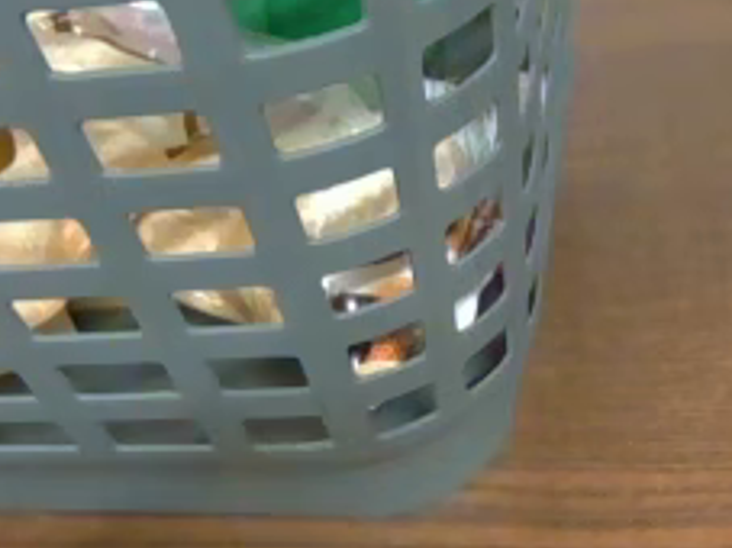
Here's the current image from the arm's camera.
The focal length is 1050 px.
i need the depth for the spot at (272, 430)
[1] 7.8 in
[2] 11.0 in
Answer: 2
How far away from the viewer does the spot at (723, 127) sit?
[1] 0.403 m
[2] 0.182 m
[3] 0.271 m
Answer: 1
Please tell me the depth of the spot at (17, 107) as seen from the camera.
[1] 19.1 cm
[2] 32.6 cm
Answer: 1
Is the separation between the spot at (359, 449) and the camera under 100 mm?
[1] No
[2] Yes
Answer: 1
